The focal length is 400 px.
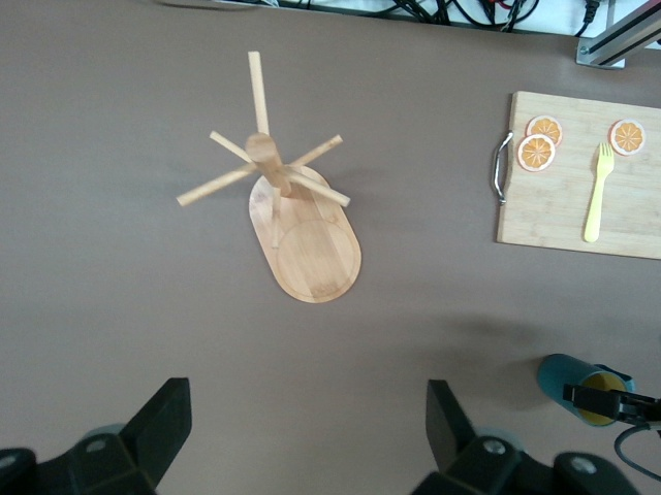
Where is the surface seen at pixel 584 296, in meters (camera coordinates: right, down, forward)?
(0.414, 0.074, 0.657)

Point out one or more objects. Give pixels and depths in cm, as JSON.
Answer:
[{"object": "mug tree", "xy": [300, 222], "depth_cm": 61.2}]

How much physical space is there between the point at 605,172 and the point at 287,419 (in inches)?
25.13

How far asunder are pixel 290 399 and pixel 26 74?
0.630 meters

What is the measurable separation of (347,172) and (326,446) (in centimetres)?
43.6

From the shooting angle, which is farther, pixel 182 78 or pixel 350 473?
pixel 350 473

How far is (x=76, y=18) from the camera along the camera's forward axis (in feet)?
1.935

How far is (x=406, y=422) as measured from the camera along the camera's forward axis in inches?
25.38

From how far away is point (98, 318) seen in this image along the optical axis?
60.7 cm

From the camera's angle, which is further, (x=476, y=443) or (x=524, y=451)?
(x=524, y=451)

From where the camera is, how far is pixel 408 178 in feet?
2.068

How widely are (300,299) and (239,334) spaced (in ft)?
0.362

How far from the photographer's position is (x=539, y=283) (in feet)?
2.135

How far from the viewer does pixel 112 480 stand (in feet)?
0.288

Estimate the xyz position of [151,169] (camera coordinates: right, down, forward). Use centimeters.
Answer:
(-27.7, -12.5, 60.5)

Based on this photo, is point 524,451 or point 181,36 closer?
point 181,36

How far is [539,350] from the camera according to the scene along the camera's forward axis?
2.149 ft

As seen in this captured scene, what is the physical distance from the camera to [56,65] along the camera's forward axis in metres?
0.590
